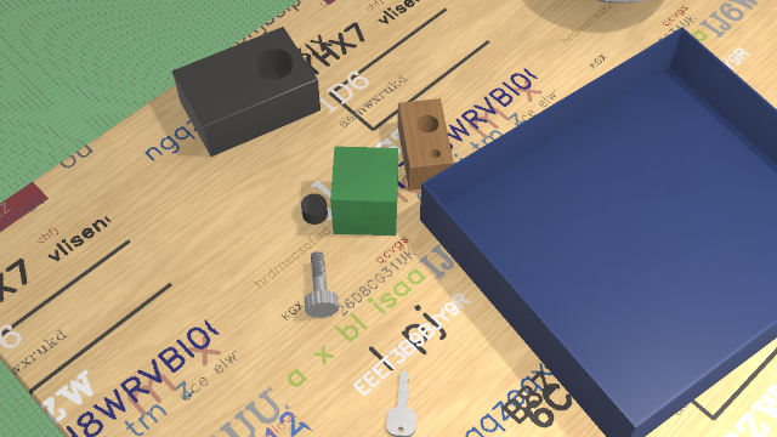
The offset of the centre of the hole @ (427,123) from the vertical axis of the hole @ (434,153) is 2.8 centimeters.
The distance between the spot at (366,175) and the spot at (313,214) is 5.3 centimeters.
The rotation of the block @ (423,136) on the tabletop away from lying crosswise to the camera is 82 degrees.
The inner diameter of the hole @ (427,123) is 1.7 centimeters.
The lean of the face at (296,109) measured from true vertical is 0 degrees.
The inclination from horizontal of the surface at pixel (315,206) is 1 degree.
